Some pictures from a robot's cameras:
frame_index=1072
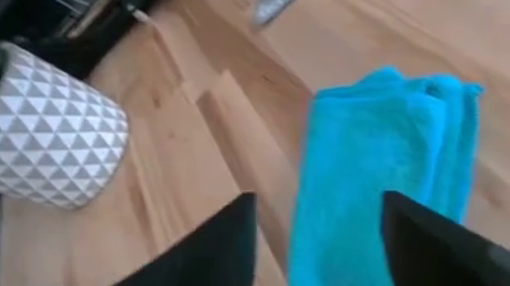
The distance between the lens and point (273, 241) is 27 cm.
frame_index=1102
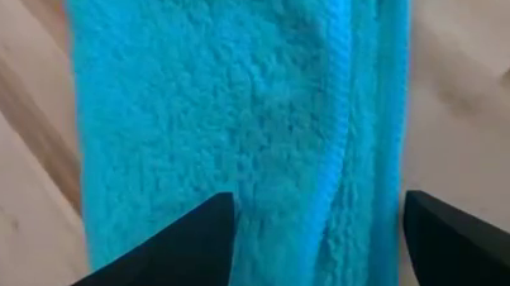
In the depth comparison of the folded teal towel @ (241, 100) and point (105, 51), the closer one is the folded teal towel @ (241, 100).
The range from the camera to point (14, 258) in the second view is 18 cm.
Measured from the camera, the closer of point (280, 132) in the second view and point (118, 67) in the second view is point (280, 132) in the second view.
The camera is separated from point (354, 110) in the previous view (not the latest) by 23 cm.
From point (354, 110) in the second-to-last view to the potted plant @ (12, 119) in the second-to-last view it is 27 cm.
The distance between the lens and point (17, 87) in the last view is 18 cm.
